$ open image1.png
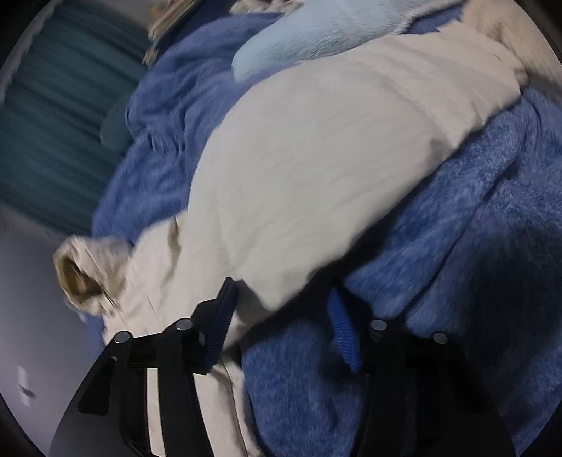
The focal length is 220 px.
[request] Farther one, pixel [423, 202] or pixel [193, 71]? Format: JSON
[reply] {"result": "pixel [193, 71]"}
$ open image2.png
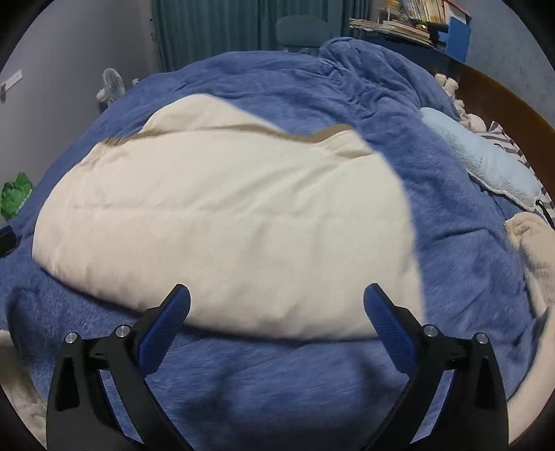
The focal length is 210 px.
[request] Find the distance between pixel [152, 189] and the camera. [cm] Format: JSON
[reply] {"result_cm": 20.7}
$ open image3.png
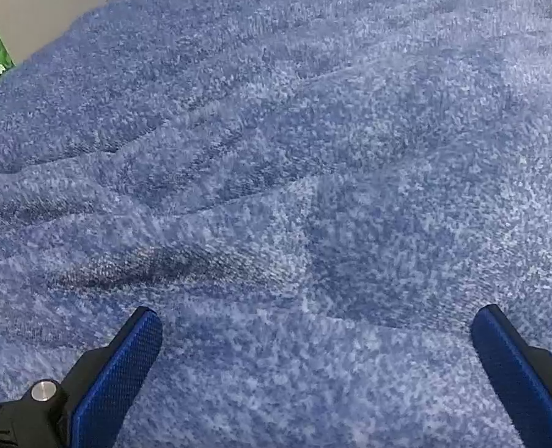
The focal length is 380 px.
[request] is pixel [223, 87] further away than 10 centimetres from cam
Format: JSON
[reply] {"result": true}
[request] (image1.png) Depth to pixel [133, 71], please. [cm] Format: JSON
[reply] {"result_cm": 124.1}
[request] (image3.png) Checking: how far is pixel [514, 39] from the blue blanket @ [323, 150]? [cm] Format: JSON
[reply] {"result_cm": 16.5}
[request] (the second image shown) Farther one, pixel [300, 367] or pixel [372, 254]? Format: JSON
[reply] {"result": "pixel [372, 254]"}
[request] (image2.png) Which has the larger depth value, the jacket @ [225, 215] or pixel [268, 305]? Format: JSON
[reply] {"result": "jacket @ [225, 215]"}
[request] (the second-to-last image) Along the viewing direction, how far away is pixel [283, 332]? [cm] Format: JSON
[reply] {"result_cm": 16.9}
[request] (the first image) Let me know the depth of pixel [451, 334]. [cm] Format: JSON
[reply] {"result_cm": 5.9}
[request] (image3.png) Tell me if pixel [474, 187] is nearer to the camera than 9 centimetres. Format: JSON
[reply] {"result": false}
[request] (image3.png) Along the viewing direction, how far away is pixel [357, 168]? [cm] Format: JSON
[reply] {"result_cm": 14.3}
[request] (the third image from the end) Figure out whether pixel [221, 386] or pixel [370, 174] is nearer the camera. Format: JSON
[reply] {"result": "pixel [370, 174]"}
